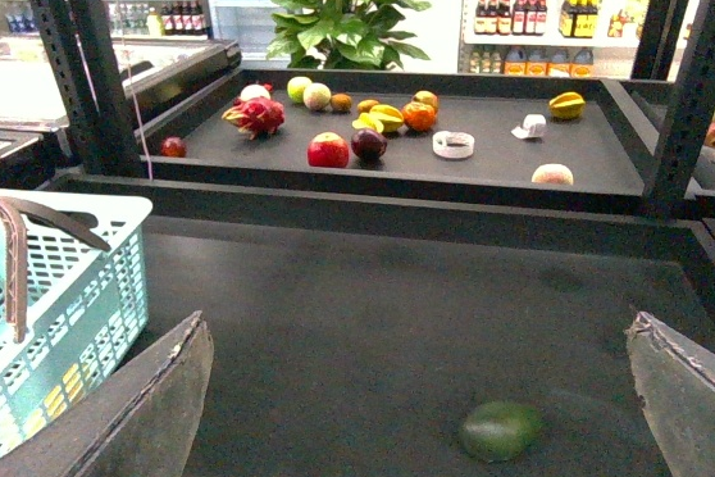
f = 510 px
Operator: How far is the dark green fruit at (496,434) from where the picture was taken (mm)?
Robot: 529 mm
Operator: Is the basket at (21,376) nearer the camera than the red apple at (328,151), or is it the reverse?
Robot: The basket
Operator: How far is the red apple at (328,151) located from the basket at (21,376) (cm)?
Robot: 74.1 cm
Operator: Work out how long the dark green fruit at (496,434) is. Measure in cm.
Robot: 8.6 cm
